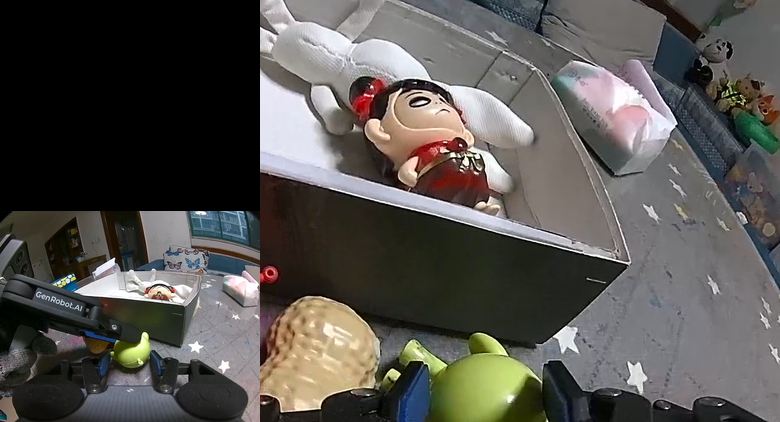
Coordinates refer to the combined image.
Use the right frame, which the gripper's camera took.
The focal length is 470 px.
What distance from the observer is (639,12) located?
77.69 inches

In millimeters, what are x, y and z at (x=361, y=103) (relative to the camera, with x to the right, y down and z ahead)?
(-82, -58, 236)

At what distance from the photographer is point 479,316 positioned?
210 millimetres

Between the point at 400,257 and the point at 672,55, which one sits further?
the point at 672,55

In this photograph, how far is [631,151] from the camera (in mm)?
447

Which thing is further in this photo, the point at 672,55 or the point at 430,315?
the point at 672,55

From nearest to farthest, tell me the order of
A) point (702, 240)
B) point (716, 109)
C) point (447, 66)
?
1. point (447, 66)
2. point (702, 240)
3. point (716, 109)

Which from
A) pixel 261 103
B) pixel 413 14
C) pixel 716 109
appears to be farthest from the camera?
pixel 716 109

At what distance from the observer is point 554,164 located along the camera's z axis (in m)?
0.283

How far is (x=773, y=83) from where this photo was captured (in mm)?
2170

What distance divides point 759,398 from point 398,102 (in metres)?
0.378

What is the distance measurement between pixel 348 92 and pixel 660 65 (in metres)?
2.329

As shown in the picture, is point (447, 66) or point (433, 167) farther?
point (447, 66)

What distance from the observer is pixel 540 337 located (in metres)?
0.240

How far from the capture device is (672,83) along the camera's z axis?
7.801 ft

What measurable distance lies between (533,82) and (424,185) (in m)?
0.149

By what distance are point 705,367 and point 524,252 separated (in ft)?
0.789

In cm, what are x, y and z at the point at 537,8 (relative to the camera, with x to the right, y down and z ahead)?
(8.6, -89.2, 194.0)

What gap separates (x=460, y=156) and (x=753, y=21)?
2720 millimetres

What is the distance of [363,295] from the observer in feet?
0.595

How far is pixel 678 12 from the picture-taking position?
266.7 centimetres

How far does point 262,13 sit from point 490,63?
6.34 inches

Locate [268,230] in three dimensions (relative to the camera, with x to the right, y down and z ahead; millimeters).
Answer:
(-85, 5, 145)
